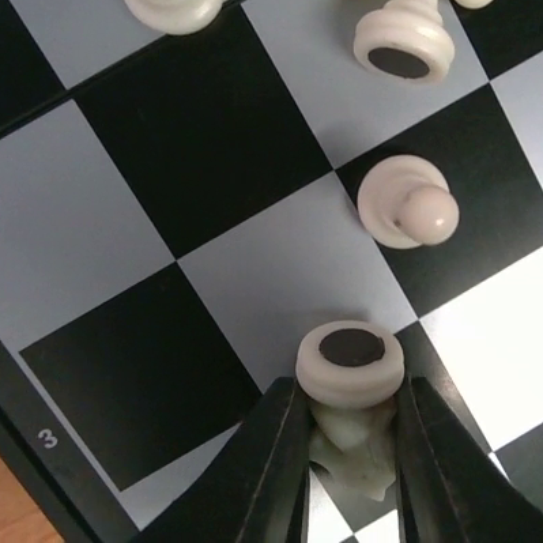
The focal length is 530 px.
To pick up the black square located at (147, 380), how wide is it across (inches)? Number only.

1.2

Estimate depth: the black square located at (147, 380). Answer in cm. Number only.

9.4

